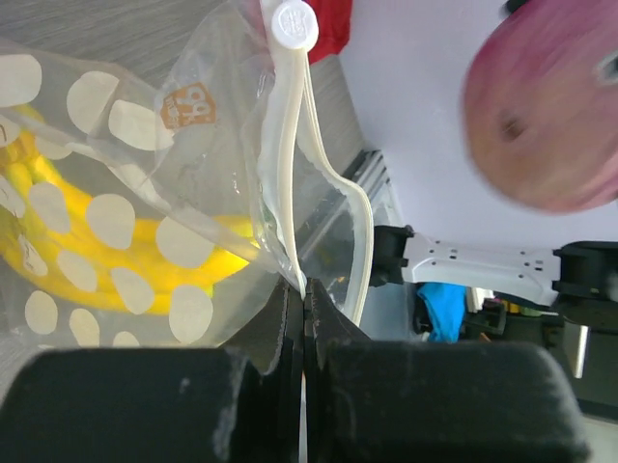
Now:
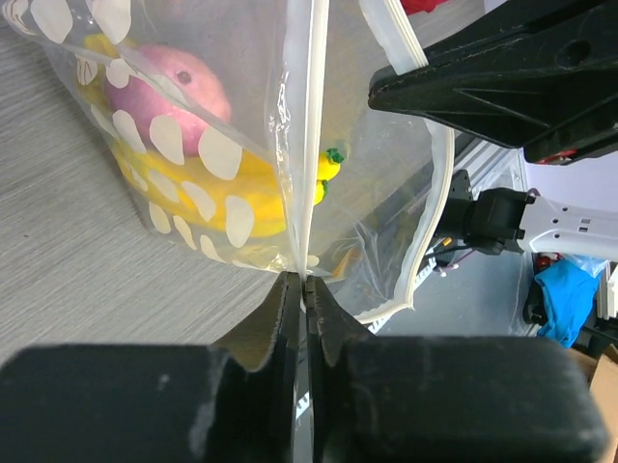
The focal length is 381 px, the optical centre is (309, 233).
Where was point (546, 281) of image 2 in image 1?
[426, 294]
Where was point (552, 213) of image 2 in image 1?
[428, 245]
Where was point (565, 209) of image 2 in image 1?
[437, 242]
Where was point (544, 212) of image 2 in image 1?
[422, 244]
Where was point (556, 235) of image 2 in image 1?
[433, 263]
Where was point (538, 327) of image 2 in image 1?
[427, 334]
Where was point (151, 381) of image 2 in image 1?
on the gripper
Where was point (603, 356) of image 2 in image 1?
hidden
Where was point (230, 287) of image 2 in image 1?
hidden
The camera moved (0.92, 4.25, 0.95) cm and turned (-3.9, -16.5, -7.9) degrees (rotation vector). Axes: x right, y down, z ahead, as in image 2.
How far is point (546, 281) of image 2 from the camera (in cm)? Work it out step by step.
Same point in image 1: (426, 294)
Lens distortion: small
Without the rotation = (426, 294) rotated by (3.9, 16.5, 7.9) degrees = (550, 300)
Disparity in y = 300 - 281 = 19 px
Pixels from centre = 300 - 233 = 67 px
Depth = (focal length * move down - pixels from centre * move ahead) / disparity = (381 * 4.25 - 67 * 0.95) / 19 = (1619.25 - 63.65) / 19 = 1555.6 / 19 = 81.9 cm
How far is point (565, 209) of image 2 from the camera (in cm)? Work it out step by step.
Same point in image 1: (437, 242)
Lens distortion: small
Without the rotation = (437, 242) rotated by (3.9, 16.5, 7.9) degrees = (575, 244)
Disparity in y = 244 - 209 = 35 px
Pixels from centre = 244 - 233 = 11 px
Depth = (focal length * move down - pixels from centre * move ahead) / disparity = (381 * 4.25 - 11 * 0.95) / 35 = (1619.25 - 10.45) / 35 = 1608.8 / 35 = 46.0 cm
